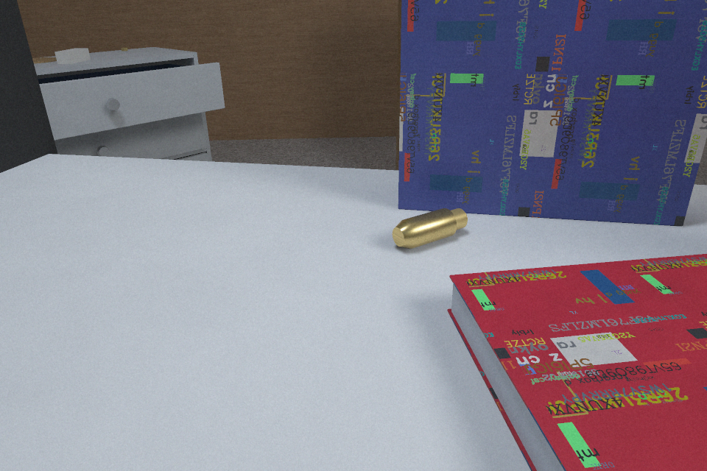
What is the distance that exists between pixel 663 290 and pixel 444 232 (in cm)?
12.9

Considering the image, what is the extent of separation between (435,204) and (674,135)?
158 mm

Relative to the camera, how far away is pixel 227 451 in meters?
0.191

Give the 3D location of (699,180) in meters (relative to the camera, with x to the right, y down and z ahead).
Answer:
(1.531, -0.243, 2.335)

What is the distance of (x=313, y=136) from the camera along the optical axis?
10.257 feet

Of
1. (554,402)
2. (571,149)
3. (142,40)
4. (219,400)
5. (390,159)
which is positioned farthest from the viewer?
(142,40)

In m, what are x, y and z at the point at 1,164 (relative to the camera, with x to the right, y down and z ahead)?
(-0.332, -0.067, 0.498)

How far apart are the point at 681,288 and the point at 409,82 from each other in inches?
8.02

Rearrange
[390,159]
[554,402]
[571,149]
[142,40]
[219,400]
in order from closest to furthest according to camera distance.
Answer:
[554,402] < [219,400] < [571,149] < [390,159] < [142,40]

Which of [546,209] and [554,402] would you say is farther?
[546,209]

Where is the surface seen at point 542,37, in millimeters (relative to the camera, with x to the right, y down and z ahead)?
(117, -122, 326)

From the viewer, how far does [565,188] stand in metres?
0.362

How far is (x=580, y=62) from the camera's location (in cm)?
32.8

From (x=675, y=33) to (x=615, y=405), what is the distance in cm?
24.3

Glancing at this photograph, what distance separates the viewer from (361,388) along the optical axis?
22.0cm

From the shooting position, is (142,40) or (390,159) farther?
(142,40)

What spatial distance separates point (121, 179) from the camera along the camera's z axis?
473mm

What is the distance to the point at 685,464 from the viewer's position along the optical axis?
157mm

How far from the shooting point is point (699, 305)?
9.18 inches

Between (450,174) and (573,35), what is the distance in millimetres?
116

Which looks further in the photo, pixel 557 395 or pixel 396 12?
pixel 396 12

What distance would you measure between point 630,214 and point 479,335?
19.7 cm

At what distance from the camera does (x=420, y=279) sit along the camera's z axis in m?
0.301
